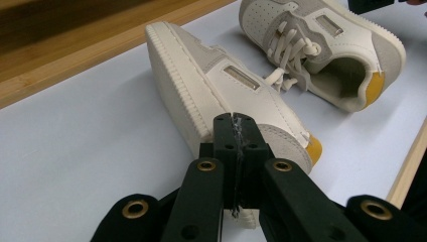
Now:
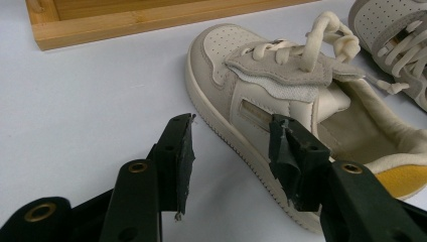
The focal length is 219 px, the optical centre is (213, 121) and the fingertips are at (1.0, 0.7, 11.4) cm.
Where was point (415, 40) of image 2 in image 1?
[287, 40]
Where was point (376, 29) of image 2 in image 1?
[259, 32]
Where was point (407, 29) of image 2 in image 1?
[279, 30]
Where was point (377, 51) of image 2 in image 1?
[266, 52]
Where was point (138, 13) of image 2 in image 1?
[26, 76]
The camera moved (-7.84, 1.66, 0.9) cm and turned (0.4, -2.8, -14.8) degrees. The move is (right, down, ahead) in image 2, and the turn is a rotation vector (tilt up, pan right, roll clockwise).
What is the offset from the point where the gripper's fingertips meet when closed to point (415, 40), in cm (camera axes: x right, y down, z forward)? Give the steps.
Match in image 1: (287, 40)
Lens distortion: small
Without the rotation = (287, 40) rotated by (-0.4, 2.8, 14.8) degrees = (317, 63)
Shift in x = 317 - 415 = -98 px
Pixels from centre = 317 - 213 = 104 px
Depth = (focal length * move right - pixels from centre * move ahead) / shift = (219 * (-7.84) - 104 * 0.9) / (-98) = (-1716.96 - 93.6) / (-98) = -1810.56 / (-98) = 18.5 cm
Right of the camera = (x - centre x) * depth / focal length = (415 - 213) * 18.5 / 219 = 17.1 cm
Down from the camera = (y - centre y) * depth / focal length = (40 - 121) * 18.5 / 219 = -6.8 cm
Offset = (right, down, depth) - fingertips = (17.1, -6.8, 18.5) - (1.0, 0.7, 11.4) = (16.1, -7.5, 7.1) cm
Between the fingers? no
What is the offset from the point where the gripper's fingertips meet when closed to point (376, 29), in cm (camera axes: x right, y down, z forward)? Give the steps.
Match in image 1: (259, 32)
Lens distortion: small
Without the rotation = (259, 32) rotated by (-0.4, 2.8, 14.8) degrees = (291, 49)
Shift in x = 291 - 376 = -85 px
Pixels from centre = 291 - 213 = 78 px
Depth = (focal length * move right - pixels from centre * move ahead) / shift = (219 * (-7.84) - 78 * 0.9) / (-85) = (-1716.96 - 70.2) / (-85) = -1787.16 / (-85) = 21.0 cm
Right of the camera = (x - centre x) * depth / focal length = (376 - 213) * 21.0 / 219 = 15.6 cm
Down from the camera = (y - centre y) * depth / focal length = (29 - 121) * 21.0 / 219 = -8.8 cm
Offset = (right, down, depth) - fingertips = (15.6, -8.8, 21.0) - (1.0, 0.7, 11.4) = (14.6, -9.5, 9.6) cm
Between the fingers? no
